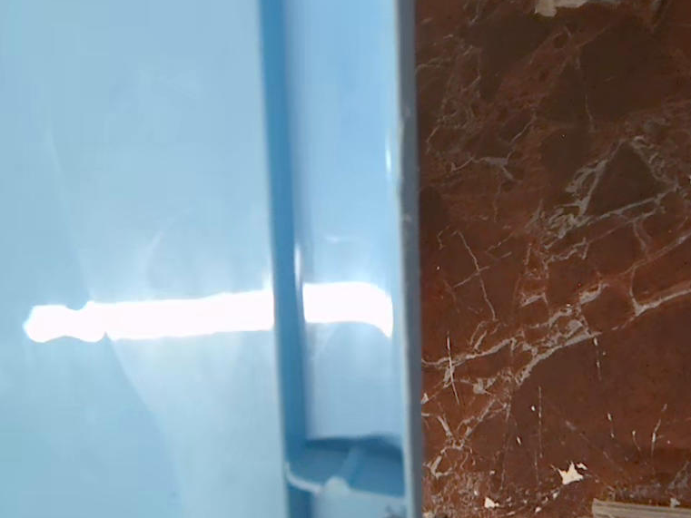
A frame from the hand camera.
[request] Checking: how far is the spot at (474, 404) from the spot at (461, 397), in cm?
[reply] roughly 1.0 cm
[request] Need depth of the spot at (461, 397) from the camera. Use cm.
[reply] Its depth is about 38.1 cm.
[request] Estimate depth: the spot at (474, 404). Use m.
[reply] Looks like 0.374 m.
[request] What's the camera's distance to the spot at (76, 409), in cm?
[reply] Close to 13.0 cm.
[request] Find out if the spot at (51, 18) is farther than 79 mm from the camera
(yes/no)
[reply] yes
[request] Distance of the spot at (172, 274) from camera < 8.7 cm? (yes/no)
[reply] no
